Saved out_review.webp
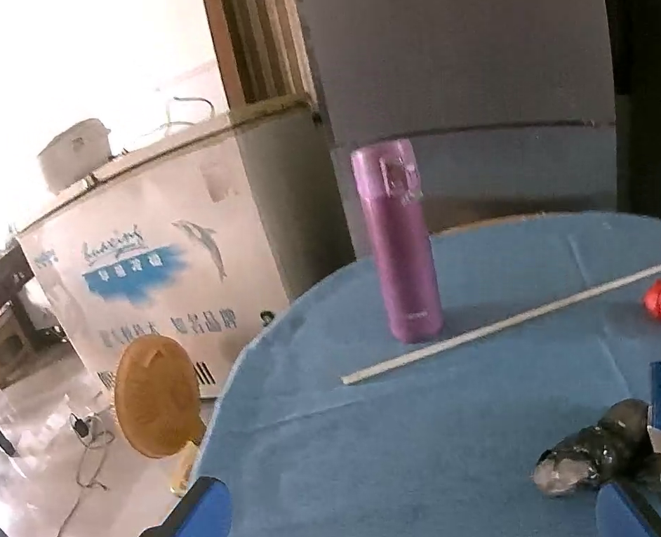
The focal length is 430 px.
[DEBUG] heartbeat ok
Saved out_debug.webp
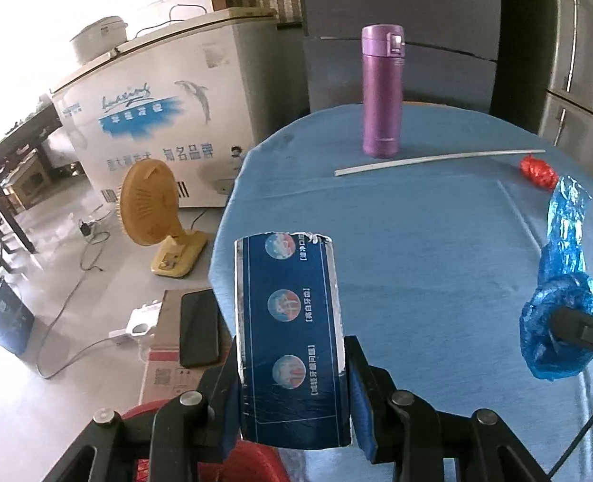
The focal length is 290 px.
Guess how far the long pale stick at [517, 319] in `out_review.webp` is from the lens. 18.5 inches.
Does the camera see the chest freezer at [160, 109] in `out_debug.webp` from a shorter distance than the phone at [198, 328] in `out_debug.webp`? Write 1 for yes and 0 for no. 0
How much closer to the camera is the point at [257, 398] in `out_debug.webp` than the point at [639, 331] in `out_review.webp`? 11.7 inches.
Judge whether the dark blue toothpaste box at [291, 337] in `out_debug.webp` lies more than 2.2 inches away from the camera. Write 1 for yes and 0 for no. 1
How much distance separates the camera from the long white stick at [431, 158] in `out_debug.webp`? 18.3 inches.
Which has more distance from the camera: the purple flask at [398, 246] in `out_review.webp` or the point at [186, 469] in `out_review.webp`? The point at [186, 469] in `out_review.webp`.
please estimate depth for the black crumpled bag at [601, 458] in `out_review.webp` 9.0 inches.
